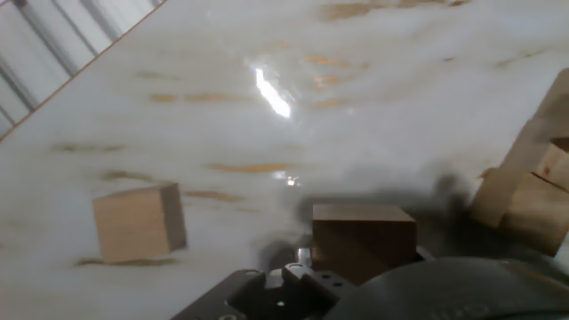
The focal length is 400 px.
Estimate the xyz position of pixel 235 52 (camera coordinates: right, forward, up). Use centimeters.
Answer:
(-4.6, 33.7, 9.1)

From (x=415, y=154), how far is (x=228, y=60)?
176 millimetres

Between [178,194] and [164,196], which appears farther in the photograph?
[178,194]

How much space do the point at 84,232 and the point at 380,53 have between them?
29.3 centimetres

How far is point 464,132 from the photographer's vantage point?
0.341 metres

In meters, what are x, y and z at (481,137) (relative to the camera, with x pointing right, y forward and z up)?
(0.162, 0.341, 0.021)

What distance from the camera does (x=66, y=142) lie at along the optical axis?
0.341m

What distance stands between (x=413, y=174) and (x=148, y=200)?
0.707 ft

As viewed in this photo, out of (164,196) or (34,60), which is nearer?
(164,196)

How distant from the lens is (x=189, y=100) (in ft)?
1.113

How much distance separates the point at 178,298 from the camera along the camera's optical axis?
0.349 m

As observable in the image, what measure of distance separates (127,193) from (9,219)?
4.11 inches

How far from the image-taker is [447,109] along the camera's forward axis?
0.340 metres

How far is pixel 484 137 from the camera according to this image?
0.341m

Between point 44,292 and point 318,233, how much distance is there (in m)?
0.296

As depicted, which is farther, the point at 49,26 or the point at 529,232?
the point at 49,26

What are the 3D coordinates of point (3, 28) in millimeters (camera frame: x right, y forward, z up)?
(-242, 338, 112)

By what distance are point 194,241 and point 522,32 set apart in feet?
1.078

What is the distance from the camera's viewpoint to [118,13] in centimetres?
33.8

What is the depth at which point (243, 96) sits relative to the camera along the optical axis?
0.339m

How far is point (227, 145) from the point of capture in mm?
341
